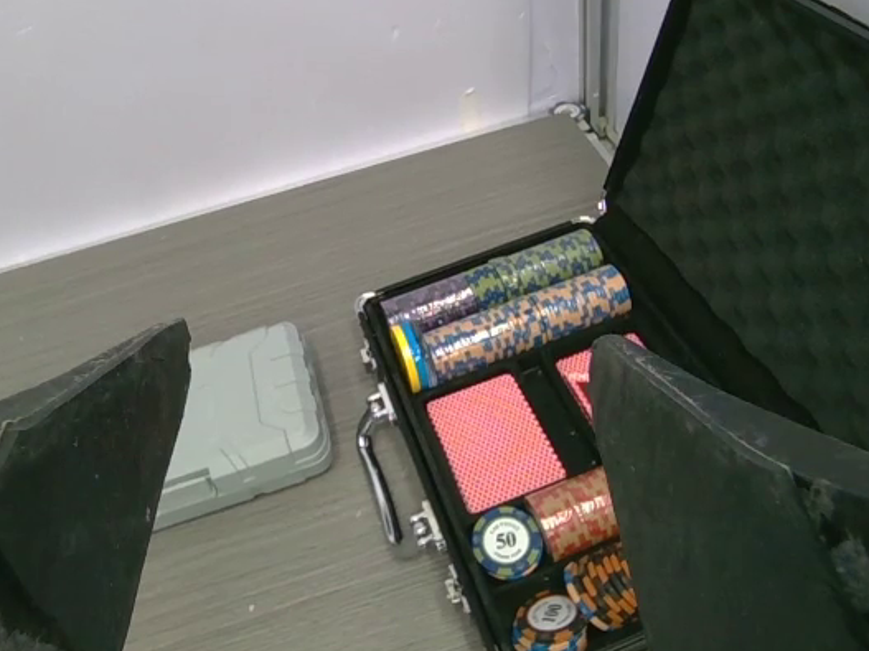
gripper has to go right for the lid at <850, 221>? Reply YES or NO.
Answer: YES
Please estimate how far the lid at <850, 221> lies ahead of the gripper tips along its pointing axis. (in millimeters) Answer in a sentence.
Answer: The lid at <850, 221> lies ahead of the gripper tips, along the gripper axis, by 178 millimetres.
